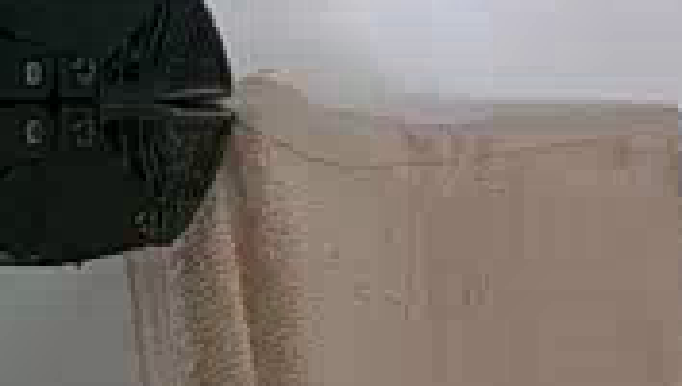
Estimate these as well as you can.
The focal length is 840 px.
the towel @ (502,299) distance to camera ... 13.3 inches
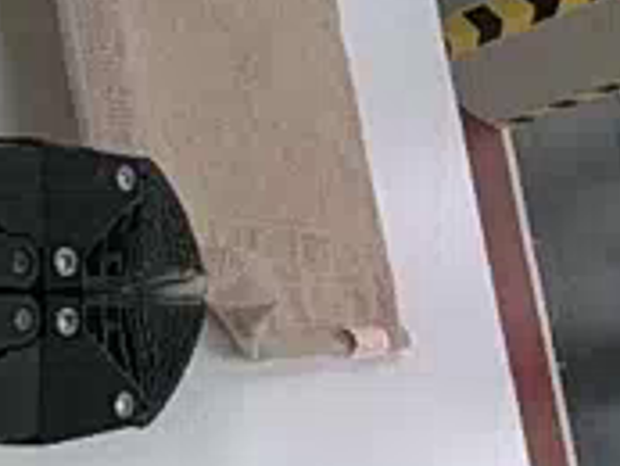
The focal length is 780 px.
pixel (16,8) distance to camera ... 13.6 inches
